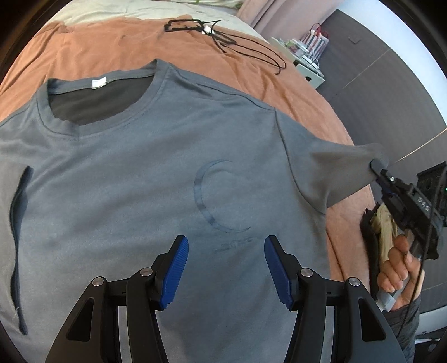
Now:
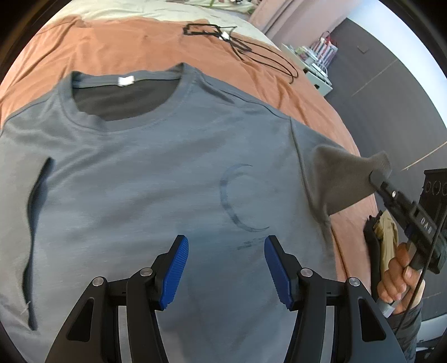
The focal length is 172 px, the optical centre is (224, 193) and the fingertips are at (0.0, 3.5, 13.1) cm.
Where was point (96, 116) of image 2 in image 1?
[69, 121]
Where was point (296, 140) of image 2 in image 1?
[282, 131]
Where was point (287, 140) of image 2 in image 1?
[271, 132]
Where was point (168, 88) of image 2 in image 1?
[141, 86]
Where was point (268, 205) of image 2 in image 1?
[250, 203]
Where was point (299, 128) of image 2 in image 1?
[285, 119]
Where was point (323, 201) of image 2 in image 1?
[314, 196]
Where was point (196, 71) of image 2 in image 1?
[170, 66]
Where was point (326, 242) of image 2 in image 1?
[319, 240]
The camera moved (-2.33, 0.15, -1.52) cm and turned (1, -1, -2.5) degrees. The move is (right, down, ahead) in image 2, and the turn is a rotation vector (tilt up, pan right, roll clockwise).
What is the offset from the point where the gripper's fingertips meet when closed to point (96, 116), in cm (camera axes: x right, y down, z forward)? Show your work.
Match in image 1: (69, 121)
Lens distortion: too large to triangulate
Depth by eye ≈ 14.5 cm
Right of the camera ≈ -15.0 cm
Down from the camera ≈ -9.1 cm
From the fingertips = (right, down, depth) − fingertips = (-15.0, -9.1, 14.5) − (0.0, 3.5, 13.1) = (-15.0, -12.6, 1.4) cm
Would the fingertips close on that exact spot? no
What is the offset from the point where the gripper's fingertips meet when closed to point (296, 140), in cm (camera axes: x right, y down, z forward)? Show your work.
Match in image 1: (282, 131)
Lens distortion: too large to triangulate
Depth by eye ≈ 27.2 cm
Right of the camera ≈ 12.6 cm
Down from the camera ≈ -9.3 cm
From the fingertips = (right, down, depth) − fingertips = (12.6, -9.3, 27.2) − (0.0, 3.5, 13.1) = (12.6, -12.8, 14.1) cm
Would the fingertips close on that exact spot? no
